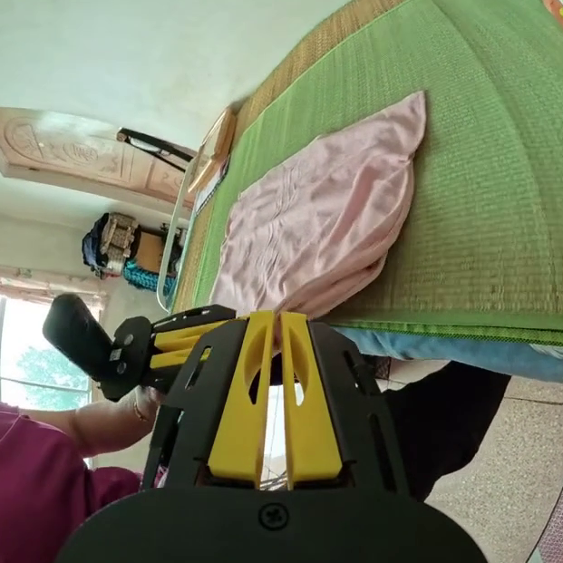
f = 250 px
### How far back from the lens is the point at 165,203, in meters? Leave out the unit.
2.807

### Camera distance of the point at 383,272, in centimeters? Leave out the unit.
37.5

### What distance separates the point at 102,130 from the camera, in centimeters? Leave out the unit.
158.1

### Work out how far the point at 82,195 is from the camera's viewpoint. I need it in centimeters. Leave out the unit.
234.5

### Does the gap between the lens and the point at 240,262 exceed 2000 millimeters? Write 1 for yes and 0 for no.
0

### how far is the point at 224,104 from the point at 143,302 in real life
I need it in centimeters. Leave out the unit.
327.2

